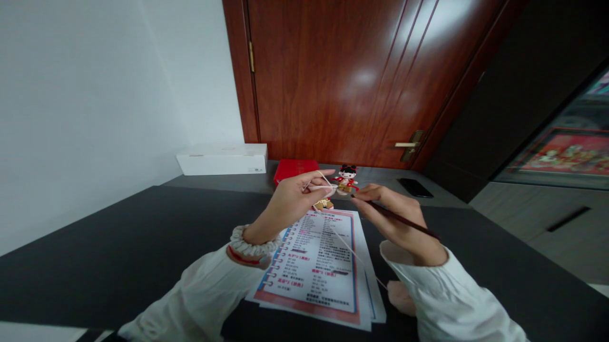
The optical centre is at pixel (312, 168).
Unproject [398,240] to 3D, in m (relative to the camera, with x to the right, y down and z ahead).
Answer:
(0.094, 0.105, 0.165)

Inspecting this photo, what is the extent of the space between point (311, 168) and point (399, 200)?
53.8 cm

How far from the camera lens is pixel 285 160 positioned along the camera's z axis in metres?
0.68

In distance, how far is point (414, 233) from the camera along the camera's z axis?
160mm

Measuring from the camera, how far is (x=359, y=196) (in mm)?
184

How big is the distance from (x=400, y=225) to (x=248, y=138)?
893mm

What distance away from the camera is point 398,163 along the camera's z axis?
929 mm

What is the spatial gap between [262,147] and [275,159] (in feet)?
0.60

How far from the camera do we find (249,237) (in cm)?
17.8

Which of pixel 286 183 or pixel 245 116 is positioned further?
pixel 245 116

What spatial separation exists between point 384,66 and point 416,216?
2.771 feet

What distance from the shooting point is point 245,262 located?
7.41 inches

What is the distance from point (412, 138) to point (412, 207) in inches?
33.07

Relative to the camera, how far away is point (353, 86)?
700 millimetres

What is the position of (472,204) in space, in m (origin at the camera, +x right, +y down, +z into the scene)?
(0.669, 0.203, 0.629)

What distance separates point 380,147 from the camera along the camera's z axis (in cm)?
86.9

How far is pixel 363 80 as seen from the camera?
678 millimetres

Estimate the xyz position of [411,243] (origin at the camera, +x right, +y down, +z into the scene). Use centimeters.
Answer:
(10.7, 10.8, 16.2)

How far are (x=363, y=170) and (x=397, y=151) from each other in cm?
23.6
